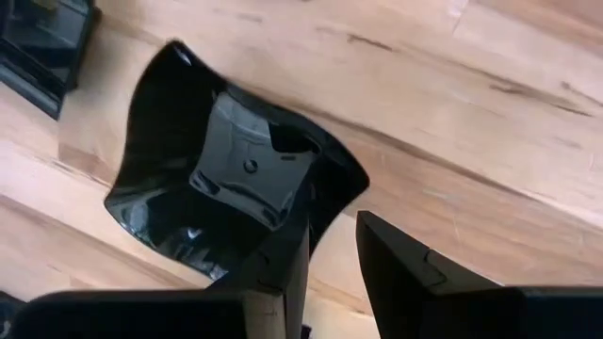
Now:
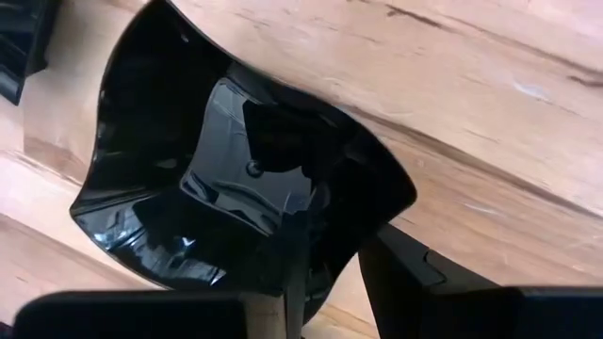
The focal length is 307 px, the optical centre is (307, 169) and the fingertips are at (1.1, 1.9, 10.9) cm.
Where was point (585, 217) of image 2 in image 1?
[515, 197]
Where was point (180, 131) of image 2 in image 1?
[189, 137]
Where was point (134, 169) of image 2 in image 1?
[154, 169]
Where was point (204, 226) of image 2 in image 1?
[210, 216]
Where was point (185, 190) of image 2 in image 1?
[194, 186]
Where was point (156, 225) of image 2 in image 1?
[171, 215]
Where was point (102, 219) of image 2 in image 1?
[128, 210]
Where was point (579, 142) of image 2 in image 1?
[506, 138]
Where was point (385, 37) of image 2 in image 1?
[347, 58]
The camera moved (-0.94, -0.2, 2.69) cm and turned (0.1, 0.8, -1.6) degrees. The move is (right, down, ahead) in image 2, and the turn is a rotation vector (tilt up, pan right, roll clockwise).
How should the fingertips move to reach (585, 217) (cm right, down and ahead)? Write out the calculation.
Same point in image 1: (515, 197)
Lens distortion: small
Without the rotation = (515, 197) rotated by (-0.1, -0.8, 1.6) degrees = (508, 203)
Shift in x = 508 - 585 = -77 px
Pixels from centre = 508 - 307 = 201 px
Depth = (focal length × move right - pixels from centre × move ahead) / shift = (307 × (-0.94) - 201 × 2.69) / (-77) = (-288.58 - 540.69) / (-77) = -829.27 / (-77) = 10.8 cm
Right of the camera = (x - centre x) × depth / focal length = (585 - 307) × 10.8 / 307 = 9.8 cm
Down from the camera = (y - centre y) × depth / focal length = (217 - 169) × 10.8 / 307 = 1.7 cm
Offset = (right, down, depth) - fingertips = (9.8, 1.7, 10.8) - (1.1, 1.9, 10.9) = (8.7, -0.2, -0.1) cm
Between the fingers? no
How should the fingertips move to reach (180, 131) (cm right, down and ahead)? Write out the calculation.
Same point in image 1: (189, 137)
Lens distortion: small
Without the rotation = (189, 137) rotated by (-0.1, -0.8, 1.6) degrees = (185, 134)
Shift in x = 185 - 180 = 5 px, too small to triangulate
Estimated depth ≈ 11.0 cm
Right of the camera = (x - centre x) × depth / focal length = (180 - 307) × 11.0 / 307 = -4.6 cm
Down from the camera = (y - centre y) × depth / focal length = (131 - 169) × 11.0 / 307 = -1.4 cm
Offset = (right, down, depth) - fingertips = (-4.6, -1.4, 11.0) - (1.1, 1.9, 10.9) = (-5.7, -3.3, 0.1) cm
Between the fingers? no
